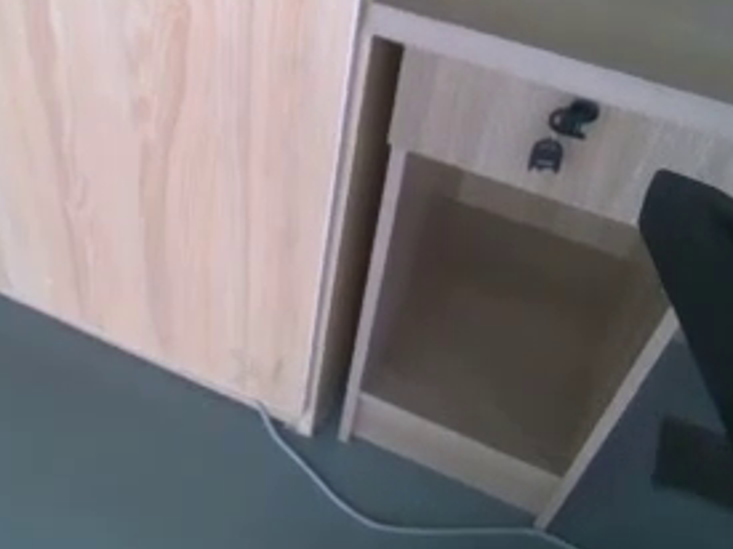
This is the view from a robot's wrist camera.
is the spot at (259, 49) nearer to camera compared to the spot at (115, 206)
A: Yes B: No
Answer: A
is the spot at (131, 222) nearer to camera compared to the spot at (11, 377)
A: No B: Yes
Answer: B
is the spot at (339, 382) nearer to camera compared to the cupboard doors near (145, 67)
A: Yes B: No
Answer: B
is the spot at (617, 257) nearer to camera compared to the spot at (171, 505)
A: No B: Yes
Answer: A
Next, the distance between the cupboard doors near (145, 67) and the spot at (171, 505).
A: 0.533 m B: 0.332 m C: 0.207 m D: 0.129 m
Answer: A
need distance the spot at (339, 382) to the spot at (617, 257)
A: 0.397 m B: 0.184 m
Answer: A
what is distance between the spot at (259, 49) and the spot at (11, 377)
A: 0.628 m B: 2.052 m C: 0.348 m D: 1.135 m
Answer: A
